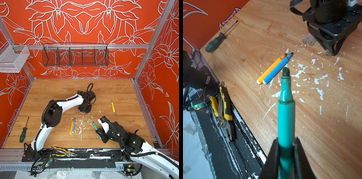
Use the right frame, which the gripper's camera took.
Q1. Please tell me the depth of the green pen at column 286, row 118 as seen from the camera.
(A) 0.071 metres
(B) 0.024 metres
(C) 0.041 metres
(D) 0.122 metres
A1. (A)

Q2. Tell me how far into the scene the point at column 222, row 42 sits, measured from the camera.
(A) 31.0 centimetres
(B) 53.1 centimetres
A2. (B)

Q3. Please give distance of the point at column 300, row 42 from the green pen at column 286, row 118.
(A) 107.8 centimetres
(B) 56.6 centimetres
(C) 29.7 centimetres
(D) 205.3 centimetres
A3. (C)

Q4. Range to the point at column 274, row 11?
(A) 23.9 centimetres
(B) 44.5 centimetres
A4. (B)

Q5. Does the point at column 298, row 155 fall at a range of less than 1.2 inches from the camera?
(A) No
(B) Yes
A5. (A)

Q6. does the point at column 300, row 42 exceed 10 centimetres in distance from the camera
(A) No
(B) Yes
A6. (B)

